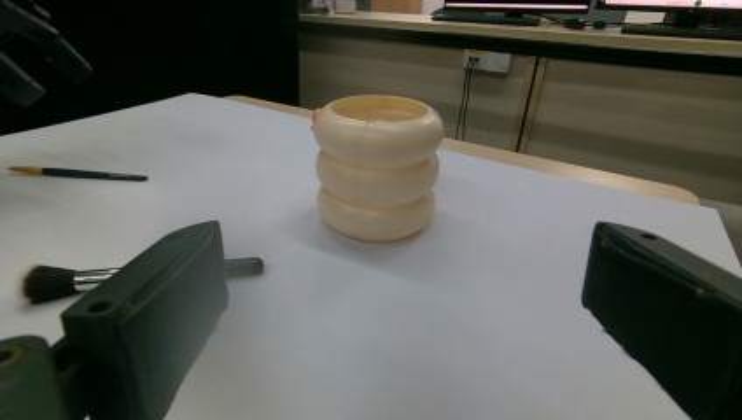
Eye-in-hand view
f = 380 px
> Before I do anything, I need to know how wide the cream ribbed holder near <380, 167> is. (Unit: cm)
around 9.7 centimeters
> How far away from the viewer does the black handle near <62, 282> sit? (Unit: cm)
around 24.3 centimeters
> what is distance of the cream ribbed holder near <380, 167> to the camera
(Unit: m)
around 0.273 meters
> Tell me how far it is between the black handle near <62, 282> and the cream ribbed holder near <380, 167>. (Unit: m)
around 0.222 meters
